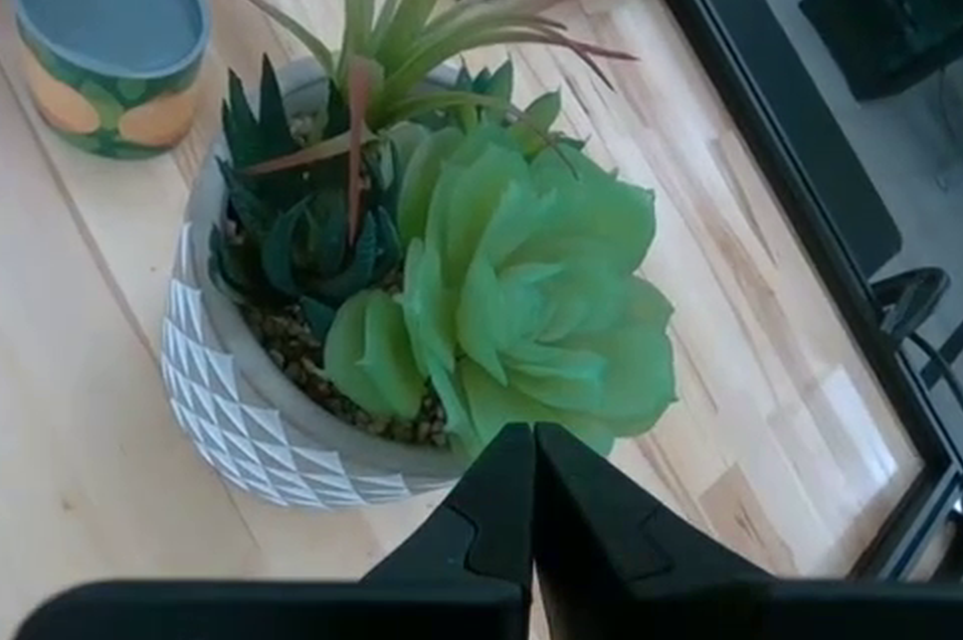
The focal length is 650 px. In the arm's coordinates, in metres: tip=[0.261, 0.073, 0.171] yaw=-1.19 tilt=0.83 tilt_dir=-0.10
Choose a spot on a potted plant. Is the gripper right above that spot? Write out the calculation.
Potted plant: pixel (426, 279)
Where the gripper would land: (345, 511)
Error right in the image ≈ -0.009 m, ignoring height (the point only appears right of the landing spot because of the viewpoint)
Error up in the image ≈ 0.041 m
Image right, in the arm's axes = (cos(yaw), sin(yaw)) = (cos(-1.19), sin(-1.19)) = (0.372, -0.928)
Image up, in the arm's axes = (-sin(yaw), cos(yaw)) = (0.928, 0.372)
Move = error right · image right + error up · image up = -0.009 · (0.372, -0.928) + 0.041 · (0.928, 0.372) = (0.035, 0.024) m
New position = tip + move = (0.261, 0.073) + (0.035, 0.024) = (0.296, 0.097) m
Distance to move = √(0.035² + 0.024²) = 0.042 m
Lined up (within 0.02 m)? 0.042 ≥ 0.02, so no
